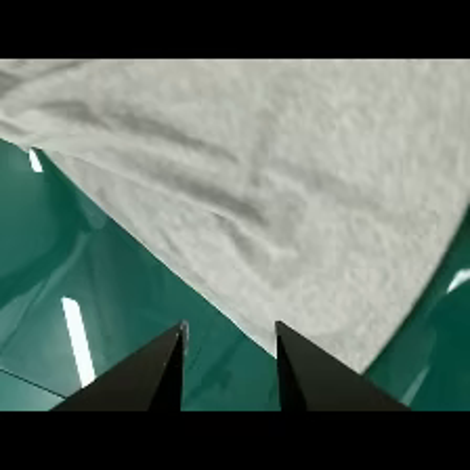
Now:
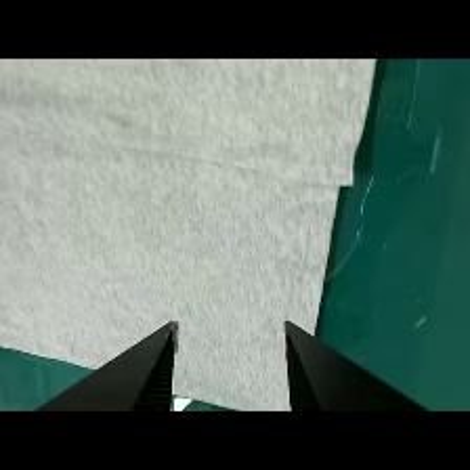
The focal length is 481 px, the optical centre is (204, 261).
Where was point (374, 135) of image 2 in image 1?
out of view
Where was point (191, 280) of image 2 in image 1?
[278, 298]
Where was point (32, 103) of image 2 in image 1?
[111, 93]
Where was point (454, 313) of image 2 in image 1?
out of view
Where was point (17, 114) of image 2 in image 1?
[97, 105]
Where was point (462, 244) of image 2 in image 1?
out of view
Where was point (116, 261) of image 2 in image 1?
[196, 268]
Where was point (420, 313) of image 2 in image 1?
out of view
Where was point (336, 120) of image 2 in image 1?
out of view
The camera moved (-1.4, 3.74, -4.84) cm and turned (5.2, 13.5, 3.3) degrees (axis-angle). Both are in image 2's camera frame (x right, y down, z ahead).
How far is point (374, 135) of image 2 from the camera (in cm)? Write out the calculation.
Same point in image 1: out of view, so can't triangulate
Depth by eye ≈ 28.6 cm
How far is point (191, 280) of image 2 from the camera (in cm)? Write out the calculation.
Same point in image 1: (278, 298)
Lens distortion: small
With the camera's turn undone = (278, 298) rotated by (-5.2, -13.5, -3.3) degrees = (167, 341)
Shift in y = 341 - 280 = 61 px
Pixels from centre = 341 - 261 = 80 px
Depth = (focal length × move down - pixels from centre × move ahead) / shift = (481 × 3.74 - 80 × (-4.84)) / 61 = (1798.94 - (-387.2)) / 61 = 2186.14 / 61 = 35.8 cm
